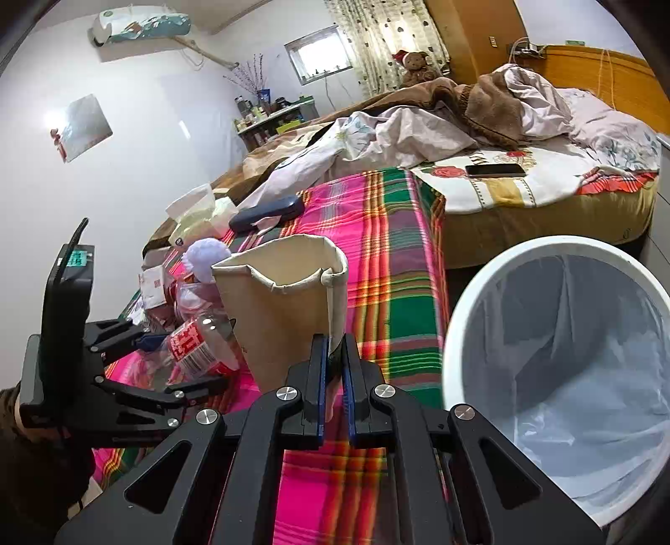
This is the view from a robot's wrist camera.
**Question:** For this image, determine the depth of the beige canvas bag seen at (285,310). Answer in mm. Number only.
**Answer:** 109

**Question:** how far away is the point at (343,450) from the camera in this shot
Answer in mm. Number only.
**Answer:** 133

**Question:** Which is the more faraway one, the point at (367,248) or the phone seen at (494,170)?
**Answer:** phone seen at (494,170)

**Question:** What is the Euclidean distance between the point at (172,96) and the phone seen at (494,170) in mm? Number only.
**Answer:** 2227

**Question:** Can you tell how far the point at (361,273) is from the camera in mm? Number only.
**Answer:** 246

**Question:** distance camera the point at (172,96)
Answer in mm. Number only.
**Answer:** 1394

**Question:** Length of the straight line joining the beige canvas bag seen at (285,310) and the unmade bed seen at (482,138) in mm? Number only.
**Answer:** 839

